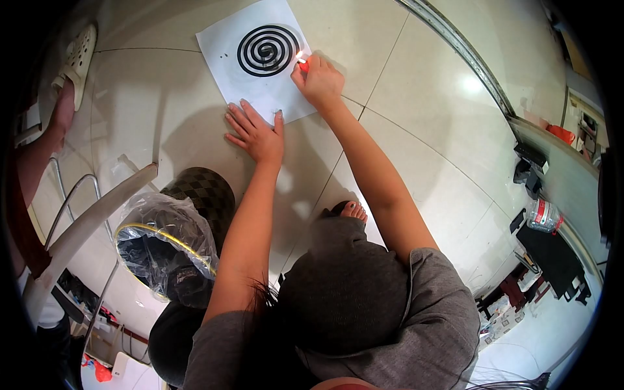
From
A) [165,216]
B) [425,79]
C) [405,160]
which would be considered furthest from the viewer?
[405,160]

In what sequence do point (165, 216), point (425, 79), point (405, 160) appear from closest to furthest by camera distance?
point (165, 216) < point (425, 79) < point (405, 160)

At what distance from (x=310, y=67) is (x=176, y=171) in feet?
1.353

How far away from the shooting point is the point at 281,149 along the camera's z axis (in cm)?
41.2

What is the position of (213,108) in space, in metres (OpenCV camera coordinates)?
(-0.208, -0.202, 0.368)

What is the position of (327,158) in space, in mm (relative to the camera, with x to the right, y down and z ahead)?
(46, -101, 466)

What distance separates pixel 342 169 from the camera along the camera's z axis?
0.488m

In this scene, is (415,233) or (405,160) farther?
(405,160)

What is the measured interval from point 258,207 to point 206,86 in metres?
0.296

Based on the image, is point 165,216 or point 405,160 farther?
point 405,160

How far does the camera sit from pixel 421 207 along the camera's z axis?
1.919 feet

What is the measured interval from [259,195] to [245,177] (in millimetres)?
173

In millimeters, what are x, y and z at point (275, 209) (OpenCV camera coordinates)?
(-91, 24, 553)

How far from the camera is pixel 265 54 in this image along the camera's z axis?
11.62 inches

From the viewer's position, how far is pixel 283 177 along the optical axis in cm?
49.2

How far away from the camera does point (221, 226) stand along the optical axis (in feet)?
1.194

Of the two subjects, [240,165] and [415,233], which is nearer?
[415,233]

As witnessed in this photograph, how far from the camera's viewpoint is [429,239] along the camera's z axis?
25.5 cm

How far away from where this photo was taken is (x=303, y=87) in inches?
12.96

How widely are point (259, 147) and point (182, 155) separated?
8.53 inches

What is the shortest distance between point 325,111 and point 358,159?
114 millimetres

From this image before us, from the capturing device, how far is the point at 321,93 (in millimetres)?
334

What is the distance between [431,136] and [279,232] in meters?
0.536
